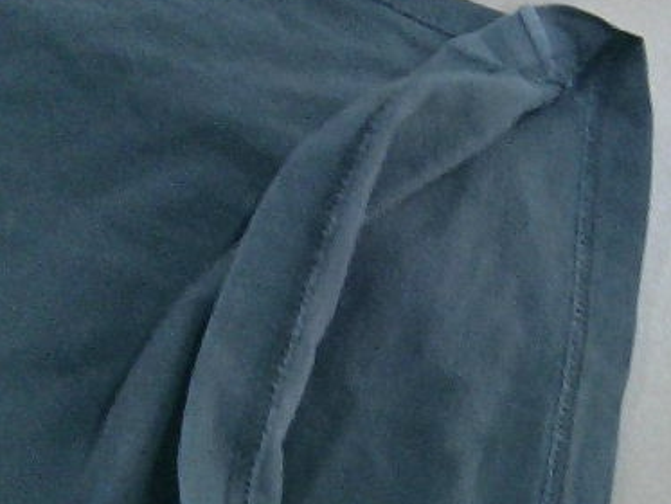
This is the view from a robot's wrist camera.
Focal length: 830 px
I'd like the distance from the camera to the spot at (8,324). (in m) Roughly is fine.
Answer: 0.22 metres
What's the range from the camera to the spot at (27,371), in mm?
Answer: 215 millimetres
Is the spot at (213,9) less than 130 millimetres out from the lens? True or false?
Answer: false
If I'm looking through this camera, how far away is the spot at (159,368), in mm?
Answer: 217 millimetres
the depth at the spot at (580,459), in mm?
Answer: 227 millimetres
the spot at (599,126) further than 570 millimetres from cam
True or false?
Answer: false
